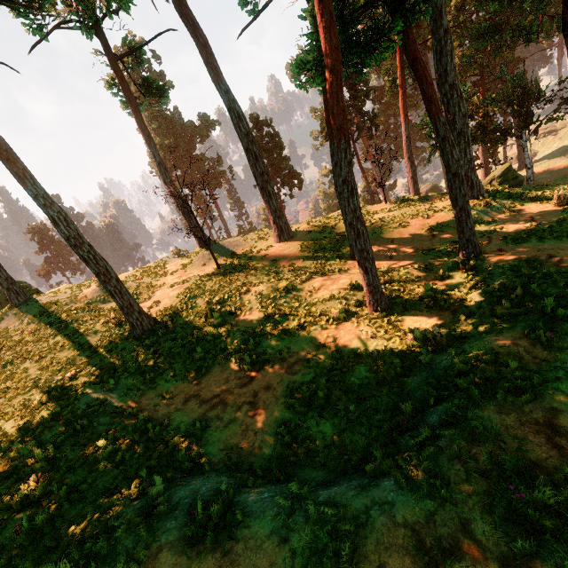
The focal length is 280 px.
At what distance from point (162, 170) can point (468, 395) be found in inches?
835

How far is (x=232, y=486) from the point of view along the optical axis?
247 inches

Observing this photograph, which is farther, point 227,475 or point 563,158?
point 563,158

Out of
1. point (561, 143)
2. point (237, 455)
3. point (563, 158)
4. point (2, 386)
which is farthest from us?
point (561, 143)

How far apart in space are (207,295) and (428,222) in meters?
13.4

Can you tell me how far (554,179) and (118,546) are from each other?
138 feet

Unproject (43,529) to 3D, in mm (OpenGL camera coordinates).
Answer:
(-5045, -5157, -5969)

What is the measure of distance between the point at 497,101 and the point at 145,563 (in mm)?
40952

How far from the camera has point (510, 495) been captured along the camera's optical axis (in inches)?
156

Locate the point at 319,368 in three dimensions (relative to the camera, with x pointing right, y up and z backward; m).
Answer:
(1.19, -2.80, -9.38)

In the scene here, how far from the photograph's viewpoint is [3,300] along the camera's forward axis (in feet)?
84.4

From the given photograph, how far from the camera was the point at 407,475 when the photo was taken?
480 cm

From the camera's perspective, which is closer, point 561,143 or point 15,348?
point 15,348

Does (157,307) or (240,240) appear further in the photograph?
(240,240)

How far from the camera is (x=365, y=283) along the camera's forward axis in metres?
10.5

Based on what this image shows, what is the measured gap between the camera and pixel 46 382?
39.4ft

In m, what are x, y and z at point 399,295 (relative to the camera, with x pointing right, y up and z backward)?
(4.61, -0.48, -11.30)

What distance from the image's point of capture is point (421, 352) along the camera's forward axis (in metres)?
7.93

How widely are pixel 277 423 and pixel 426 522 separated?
14.9 feet

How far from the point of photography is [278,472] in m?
6.46

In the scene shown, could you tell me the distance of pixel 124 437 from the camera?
845 centimetres

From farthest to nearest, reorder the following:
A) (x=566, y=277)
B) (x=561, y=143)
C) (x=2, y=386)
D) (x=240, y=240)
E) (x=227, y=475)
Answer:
1. (x=561, y=143)
2. (x=240, y=240)
3. (x=2, y=386)
4. (x=566, y=277)
5. (x=227, y=475)

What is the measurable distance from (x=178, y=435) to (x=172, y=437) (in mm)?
181
